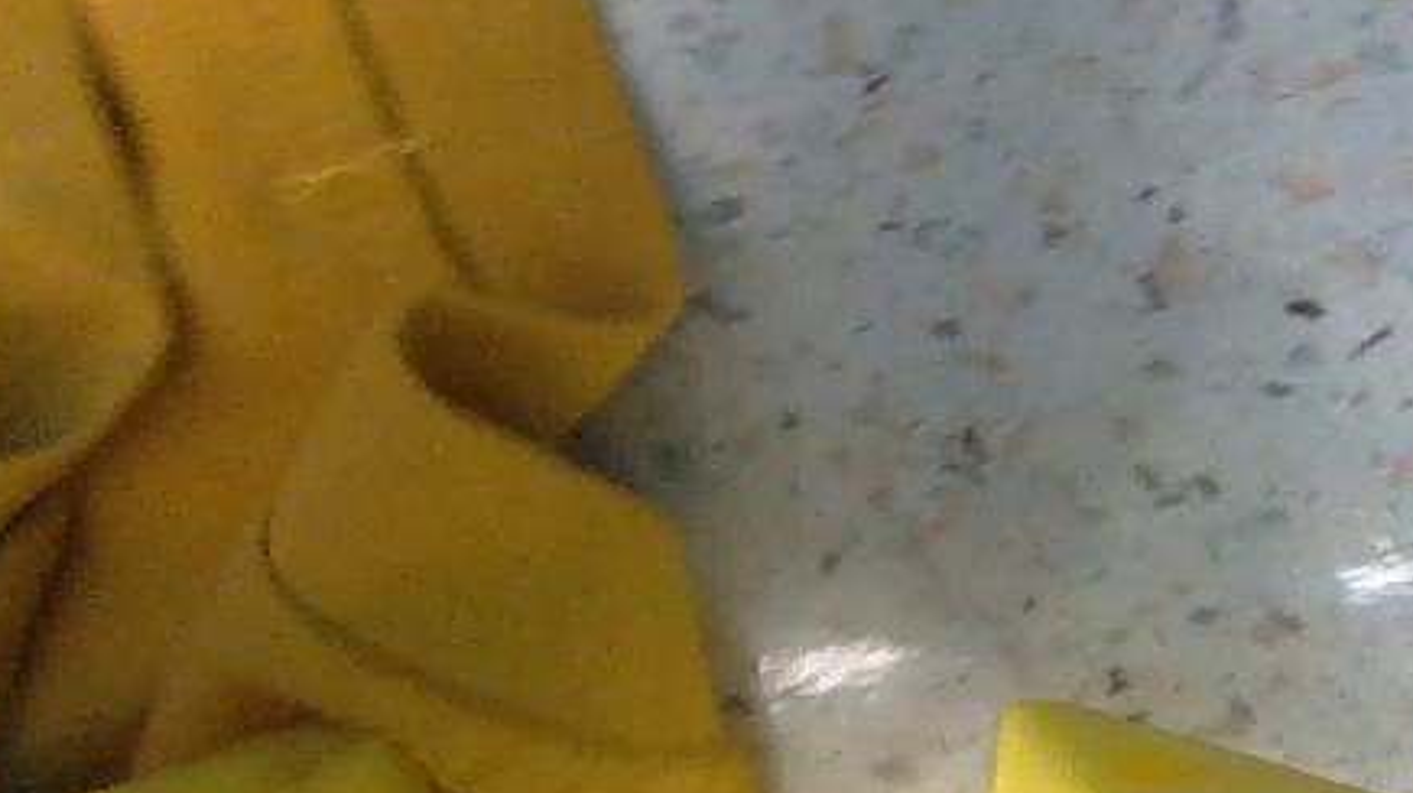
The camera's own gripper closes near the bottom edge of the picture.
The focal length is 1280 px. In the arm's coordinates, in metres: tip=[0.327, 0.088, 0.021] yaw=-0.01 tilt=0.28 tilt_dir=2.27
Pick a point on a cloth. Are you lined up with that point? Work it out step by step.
Cloth: at (160, 242)
Spot straight below the gripper: (709, 768)
Gap right in the picture ≈ -0.042 m
Gap up in the picture ≈ 0.037 m
Picture right, in the arm's axes = (cos(yaw), sin(yaw)) = (cos(-0.01), sin(-0.01)) = (1.000, -0.010)
Picture up, in the arm's axes = (-sin(yaw), cos(yaw)) = (0.010, 1.000)
Move = gap right × picture right + gap up × picture up = -0.042 × (1.000, -0.010) + 0.037 × (0.010, 1.000) = (-0.042, 0.037) m
New position = tip + move = (0.327, 0.088) + (-0.042, 0.037) = (0.285, 0.125) m
Distance to move = √((-0.042)² + 0.037²) = 0.056 m
Lined up (within 0.02 m)? 0.056 ≥ 0.02, so no
